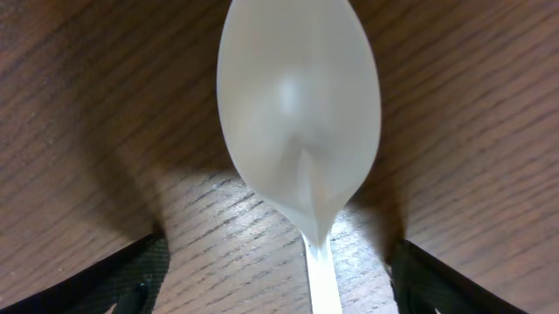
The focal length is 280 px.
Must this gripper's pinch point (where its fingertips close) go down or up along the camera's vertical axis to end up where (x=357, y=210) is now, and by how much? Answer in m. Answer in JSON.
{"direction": "up", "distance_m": 0.018}

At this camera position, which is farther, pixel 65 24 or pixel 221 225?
pixel 221 225

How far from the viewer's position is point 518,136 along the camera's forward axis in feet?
0.258

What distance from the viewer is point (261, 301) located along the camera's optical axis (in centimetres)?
10.5

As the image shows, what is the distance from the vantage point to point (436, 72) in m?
0.072

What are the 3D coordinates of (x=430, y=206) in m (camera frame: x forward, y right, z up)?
(0.088, 0.048, -0.016)

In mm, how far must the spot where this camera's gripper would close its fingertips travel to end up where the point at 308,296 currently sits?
23

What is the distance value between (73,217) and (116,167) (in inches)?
1.02

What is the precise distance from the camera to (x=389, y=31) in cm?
6.9

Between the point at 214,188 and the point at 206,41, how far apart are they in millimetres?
42

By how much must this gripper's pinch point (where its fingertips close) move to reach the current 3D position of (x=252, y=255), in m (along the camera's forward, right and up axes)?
(0.002, -0.008, 0.001)

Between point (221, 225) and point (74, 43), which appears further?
point (221, 225)

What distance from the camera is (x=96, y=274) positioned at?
0.068 m

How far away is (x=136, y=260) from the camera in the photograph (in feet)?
0.255

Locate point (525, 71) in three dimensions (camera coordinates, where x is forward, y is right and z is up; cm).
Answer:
(7.2, 6.4, 2.2)

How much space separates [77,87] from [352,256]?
0.097 m

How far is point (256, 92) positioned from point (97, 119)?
4.7 centimetres

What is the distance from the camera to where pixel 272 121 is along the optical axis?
0.070 meters

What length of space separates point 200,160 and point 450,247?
86 millimetres

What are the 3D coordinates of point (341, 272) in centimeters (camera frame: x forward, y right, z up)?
(9.8, 2.2, -4.1)

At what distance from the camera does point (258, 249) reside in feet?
0.314

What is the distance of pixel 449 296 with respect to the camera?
0.211ft

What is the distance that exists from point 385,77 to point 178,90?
5.4cm

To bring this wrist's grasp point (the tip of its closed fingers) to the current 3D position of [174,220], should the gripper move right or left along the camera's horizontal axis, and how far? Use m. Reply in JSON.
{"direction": "left", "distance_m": 0.033}
